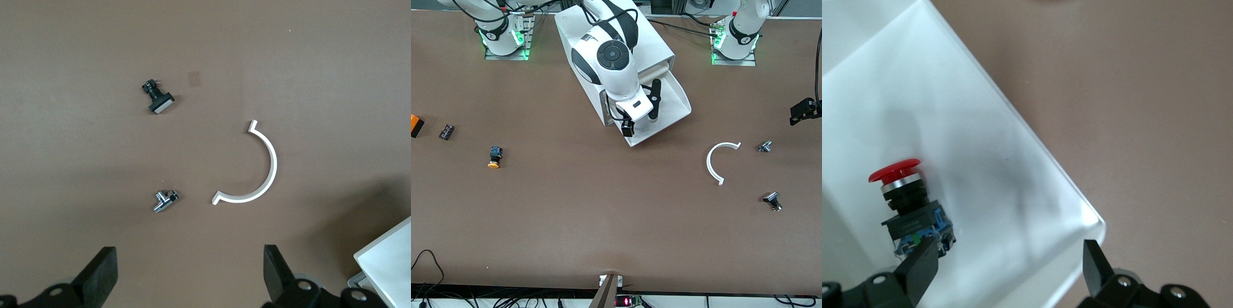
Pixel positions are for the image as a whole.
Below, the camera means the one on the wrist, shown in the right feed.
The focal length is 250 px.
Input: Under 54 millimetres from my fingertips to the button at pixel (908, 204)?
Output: no
